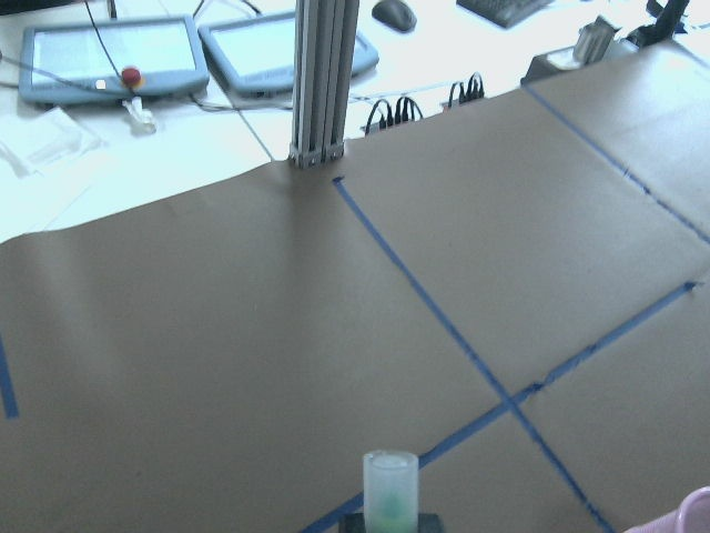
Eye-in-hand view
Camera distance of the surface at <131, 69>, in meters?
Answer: 0.843 meters
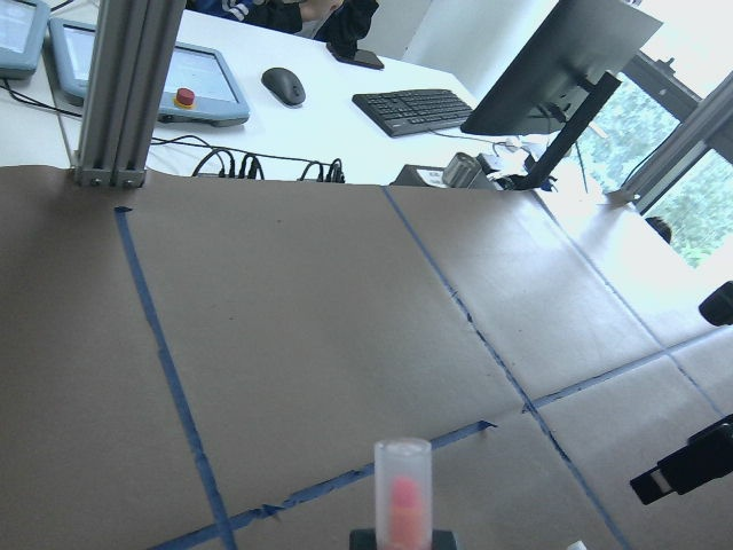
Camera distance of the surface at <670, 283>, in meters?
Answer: 1.117 meters
